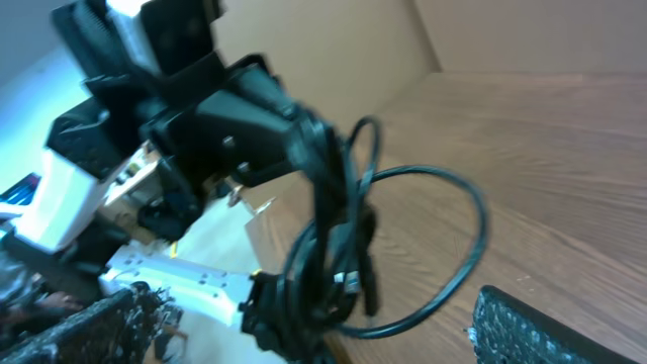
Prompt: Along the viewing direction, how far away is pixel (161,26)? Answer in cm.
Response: About 17 centimetres

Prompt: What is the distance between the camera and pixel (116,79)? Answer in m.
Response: About 0.24 metres

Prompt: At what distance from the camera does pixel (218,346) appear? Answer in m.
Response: About 1.77 metres

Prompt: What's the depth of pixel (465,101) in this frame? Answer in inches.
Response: About 34 inches

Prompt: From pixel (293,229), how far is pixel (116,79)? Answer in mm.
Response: About 641 millimetres

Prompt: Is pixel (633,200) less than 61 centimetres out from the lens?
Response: Yes

